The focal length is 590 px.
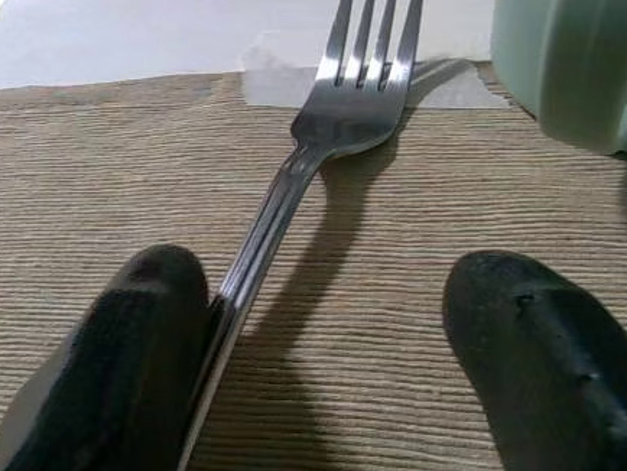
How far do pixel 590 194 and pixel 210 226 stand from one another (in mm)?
80

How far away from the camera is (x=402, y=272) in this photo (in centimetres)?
11.4

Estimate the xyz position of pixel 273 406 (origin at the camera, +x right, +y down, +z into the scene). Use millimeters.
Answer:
(-7, 29, 99)

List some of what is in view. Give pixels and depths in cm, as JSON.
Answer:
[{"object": "fork", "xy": [359, 70], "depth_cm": 16.2}]

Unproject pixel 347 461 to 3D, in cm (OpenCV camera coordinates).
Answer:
(0.5, 3.5, 9.1)

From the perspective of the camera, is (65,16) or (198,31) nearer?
(198,31)

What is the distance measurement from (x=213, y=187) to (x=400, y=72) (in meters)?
0.061

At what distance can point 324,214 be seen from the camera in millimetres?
127

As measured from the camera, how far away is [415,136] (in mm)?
141

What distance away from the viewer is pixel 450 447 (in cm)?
9.1

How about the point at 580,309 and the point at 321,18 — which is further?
the point at 321,18

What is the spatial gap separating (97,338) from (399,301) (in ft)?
0.189

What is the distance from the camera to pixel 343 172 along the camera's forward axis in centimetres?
13.6

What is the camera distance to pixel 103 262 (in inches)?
4.94

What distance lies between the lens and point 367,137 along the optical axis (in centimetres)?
14.2

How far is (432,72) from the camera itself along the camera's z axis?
0.518 feet

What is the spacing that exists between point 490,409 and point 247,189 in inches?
2.86

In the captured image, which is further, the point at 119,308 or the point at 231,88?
the point at 231,88
